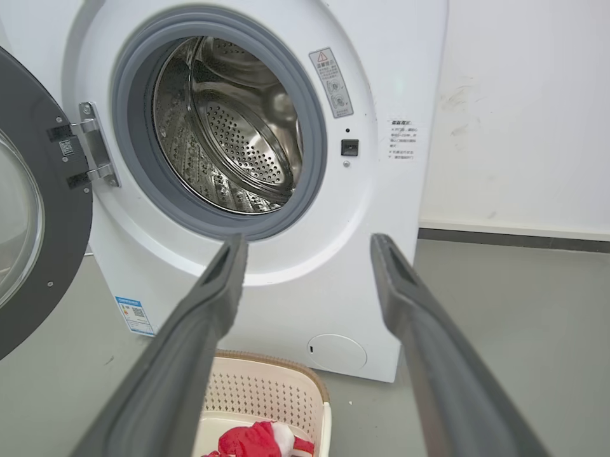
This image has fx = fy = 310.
**Question:** If I'm looking through this camera, how far away is pixel (347, 216)?
**Answer:** Roughly 0.461 m.

**Question:** Which is further into the scene, pixel (399, 33) or pixel (203, 314)?
**Answer:** I'd go with pixel (399, 33).

**Question:** Estimate depth: pixel (550, 114).
**Answer:** It's roughly 0.820 m from the lens.

